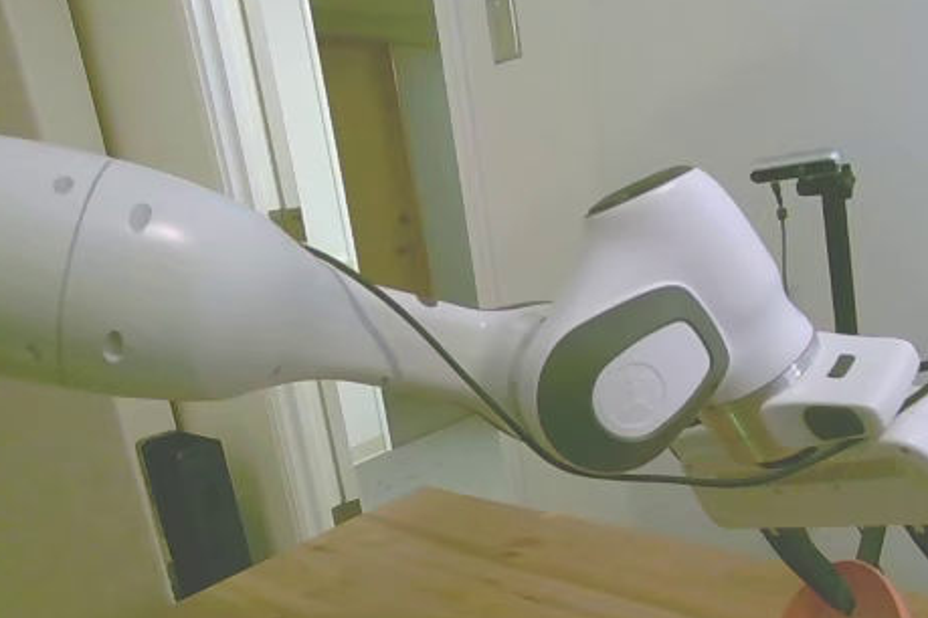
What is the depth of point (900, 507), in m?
0.458
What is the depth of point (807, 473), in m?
0.491
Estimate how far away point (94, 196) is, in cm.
32.2
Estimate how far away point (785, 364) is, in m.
0.443
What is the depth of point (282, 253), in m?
0.381
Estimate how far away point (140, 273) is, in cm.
32.4
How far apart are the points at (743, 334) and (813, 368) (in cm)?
4.8
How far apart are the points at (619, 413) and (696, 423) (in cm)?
15.4
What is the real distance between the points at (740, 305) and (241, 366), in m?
0.259
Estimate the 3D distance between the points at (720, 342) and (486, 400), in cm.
15.7
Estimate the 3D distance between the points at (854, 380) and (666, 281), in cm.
11.6
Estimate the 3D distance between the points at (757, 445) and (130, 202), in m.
0.344
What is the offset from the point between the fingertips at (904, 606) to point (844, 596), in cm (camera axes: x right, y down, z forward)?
-3.1, 0.0, 2.8
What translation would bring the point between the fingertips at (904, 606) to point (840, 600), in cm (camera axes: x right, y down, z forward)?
-3.5, 0.2, 2.4
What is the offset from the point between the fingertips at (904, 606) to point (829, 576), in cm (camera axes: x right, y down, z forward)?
-4.3, -1.6, 2.2
